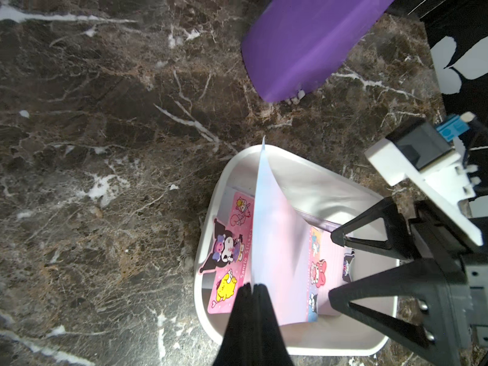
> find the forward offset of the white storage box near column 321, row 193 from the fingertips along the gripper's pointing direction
Around 17.0 centimeters
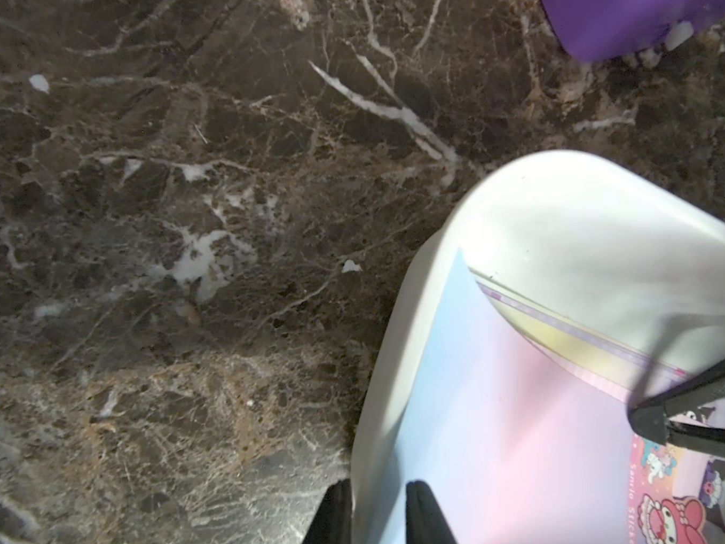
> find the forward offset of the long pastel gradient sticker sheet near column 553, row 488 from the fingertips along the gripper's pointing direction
Around 5.5 centimeters
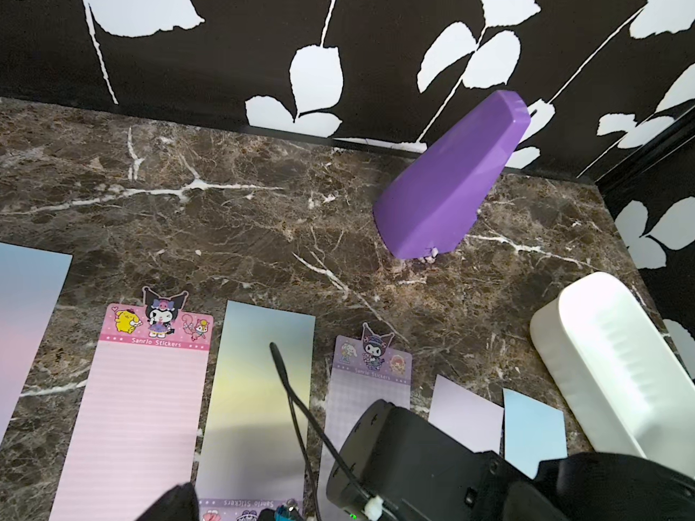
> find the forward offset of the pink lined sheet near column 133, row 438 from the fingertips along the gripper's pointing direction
Around 16.0 centimeters
